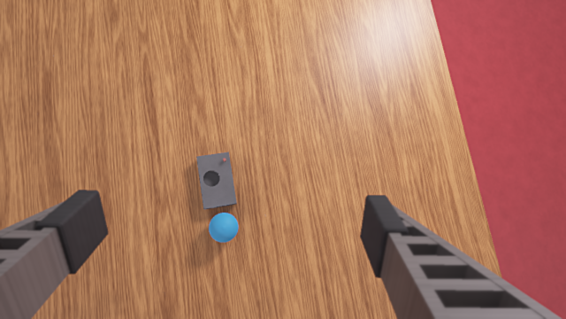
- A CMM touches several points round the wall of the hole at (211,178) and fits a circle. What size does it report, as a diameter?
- 0.025 m.
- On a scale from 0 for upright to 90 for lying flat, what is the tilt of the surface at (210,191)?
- 90 degrees.
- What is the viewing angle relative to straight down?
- 15 degrees.
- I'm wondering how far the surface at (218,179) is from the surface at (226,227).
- 0.082 m.
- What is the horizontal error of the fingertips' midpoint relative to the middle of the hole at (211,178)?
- 0.067 m.
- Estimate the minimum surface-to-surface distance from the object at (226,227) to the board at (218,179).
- 0.010 m.
